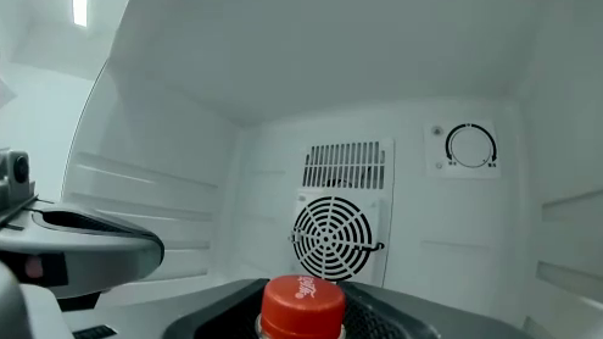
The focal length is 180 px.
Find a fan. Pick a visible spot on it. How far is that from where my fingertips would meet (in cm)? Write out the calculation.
Where the fingertips would meet: at (293, 273), depth ≈ 10.7 cm
Fan: at (331, 231), depth ≈ 18.7 cm
Forward = object depth − fingertip depth = 18.7 − 10.7 = 8.0 cm
Right of the fingertips ≈ 3.5 cm
Down from the fingertips ≈ -0.8 cm
Distance = √(forward² + right² + down²) = √(8.0² + 3.5² + (-0.8)²) = 8.8 cm
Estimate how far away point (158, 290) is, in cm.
19.8
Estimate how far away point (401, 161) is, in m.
0.166
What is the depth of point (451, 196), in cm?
13.8
